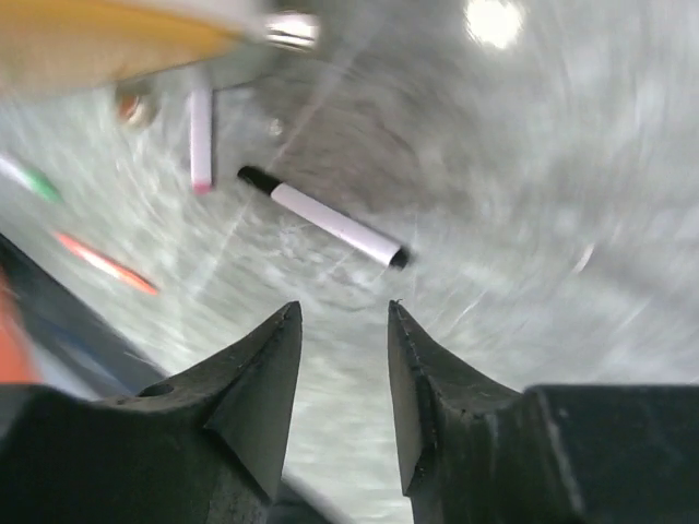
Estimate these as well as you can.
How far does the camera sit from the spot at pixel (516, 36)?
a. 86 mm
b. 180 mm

b.

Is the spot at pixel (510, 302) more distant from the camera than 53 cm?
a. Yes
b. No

b.

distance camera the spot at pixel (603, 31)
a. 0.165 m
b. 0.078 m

a.

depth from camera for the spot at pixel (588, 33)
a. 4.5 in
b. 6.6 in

b.

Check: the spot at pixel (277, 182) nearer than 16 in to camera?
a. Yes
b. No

a.

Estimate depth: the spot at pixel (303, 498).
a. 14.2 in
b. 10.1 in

a.

